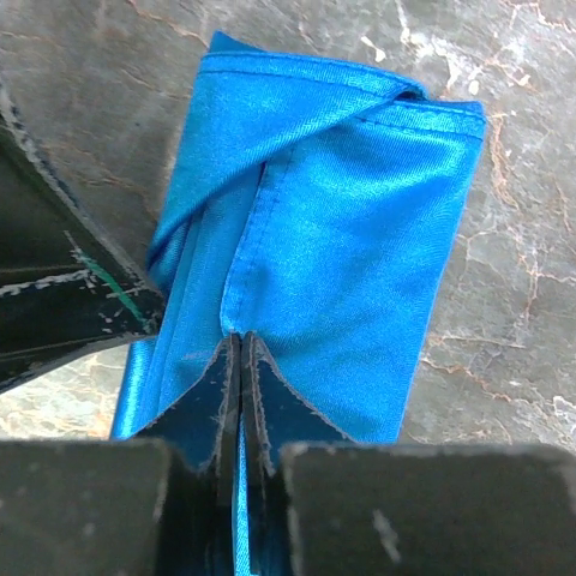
hmm, the cloth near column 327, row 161... left of my hand or right?
right

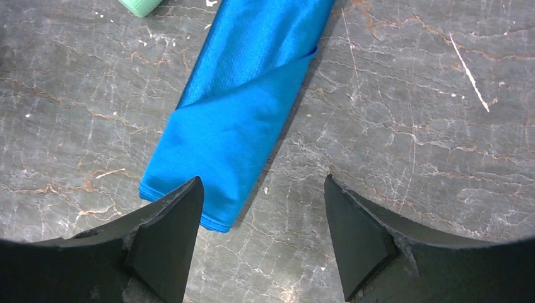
hmm, the cloth near column 225, row 123... left of my hand or right?
left

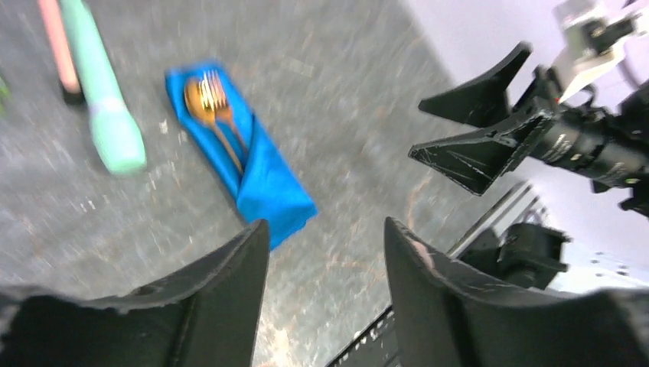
hmm, the cloth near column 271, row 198... left of my hand or right?
left

